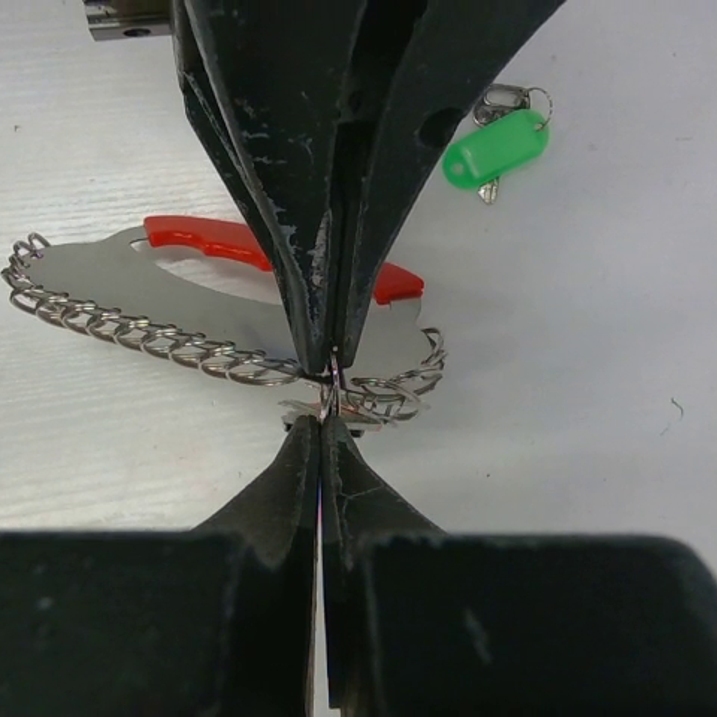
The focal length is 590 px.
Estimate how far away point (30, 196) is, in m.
0.240
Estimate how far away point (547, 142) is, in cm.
25.0
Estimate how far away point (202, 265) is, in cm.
24.5
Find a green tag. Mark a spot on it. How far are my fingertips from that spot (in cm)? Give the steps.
Where the fingertips would meet: at (321, 426), depth ≈ 14.9 cm
Green tag: at (513, 141), depth ≈ 24.6 cm
Forward = object depth − fingertip depth = 24.6 − 14.9 = 9.7 cm
Right of the fingertips ≈ 8.0 cm
Down from the fingertips ≈ -11.0 cm
Total distance = √(forward² + right² + down²) = √(9.7² + 8.0² + (-11.0)²) = 16.7 cm
